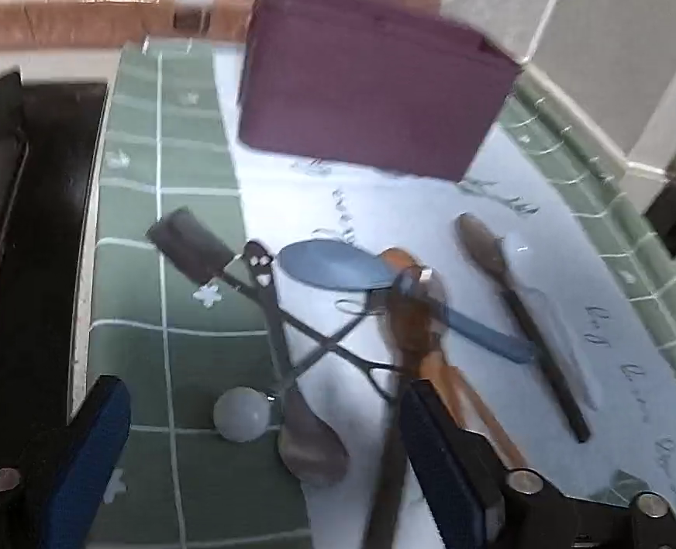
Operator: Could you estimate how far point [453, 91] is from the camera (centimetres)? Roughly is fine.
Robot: 30 centimetres
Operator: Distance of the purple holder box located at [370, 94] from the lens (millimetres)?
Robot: 290 millimetres
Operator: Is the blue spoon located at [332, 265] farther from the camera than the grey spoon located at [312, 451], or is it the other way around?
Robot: the blue spoon
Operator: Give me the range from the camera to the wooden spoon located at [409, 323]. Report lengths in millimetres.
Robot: 247 millimetres
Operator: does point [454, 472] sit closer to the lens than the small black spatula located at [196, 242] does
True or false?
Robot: true
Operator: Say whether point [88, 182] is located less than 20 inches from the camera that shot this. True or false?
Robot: true
